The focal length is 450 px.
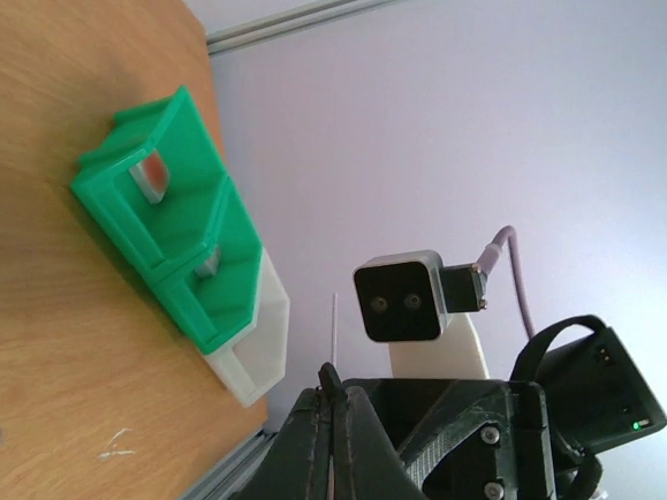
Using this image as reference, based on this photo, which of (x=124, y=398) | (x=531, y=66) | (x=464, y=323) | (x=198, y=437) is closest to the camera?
(x=464, y=323)

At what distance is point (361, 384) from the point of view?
0.708 ft

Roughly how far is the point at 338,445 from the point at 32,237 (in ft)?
1.172

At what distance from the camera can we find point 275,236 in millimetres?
795

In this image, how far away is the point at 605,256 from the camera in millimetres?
689

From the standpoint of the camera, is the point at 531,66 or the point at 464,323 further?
the point at 531,66

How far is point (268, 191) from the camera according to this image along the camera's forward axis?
2.646 feet

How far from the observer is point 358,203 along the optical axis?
0.781 metres

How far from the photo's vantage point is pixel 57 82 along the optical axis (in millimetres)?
403

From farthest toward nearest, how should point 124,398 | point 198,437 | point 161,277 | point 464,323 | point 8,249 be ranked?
point 198,437 → point 161,277 → point 124,398 → point 8,249 → point 464,323

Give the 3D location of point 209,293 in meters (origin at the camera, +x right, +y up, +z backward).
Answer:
(-0.158, -0.055, -0.569)

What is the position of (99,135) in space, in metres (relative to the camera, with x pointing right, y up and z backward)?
(-0.235, 0.115, -0.449)

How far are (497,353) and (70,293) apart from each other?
584 millimetres

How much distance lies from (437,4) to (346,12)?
161mm

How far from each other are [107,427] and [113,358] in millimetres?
59

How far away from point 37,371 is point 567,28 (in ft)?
2.798

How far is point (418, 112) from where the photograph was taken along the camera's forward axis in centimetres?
78.0

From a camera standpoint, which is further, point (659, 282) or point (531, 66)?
point (531, 66)

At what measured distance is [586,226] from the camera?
2.297 ft

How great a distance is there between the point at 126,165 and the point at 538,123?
24.94 inches

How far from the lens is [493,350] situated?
27.37 inches

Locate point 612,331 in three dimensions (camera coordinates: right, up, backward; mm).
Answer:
(157, -46, -253)

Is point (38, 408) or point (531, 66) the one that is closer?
point (38, 408)
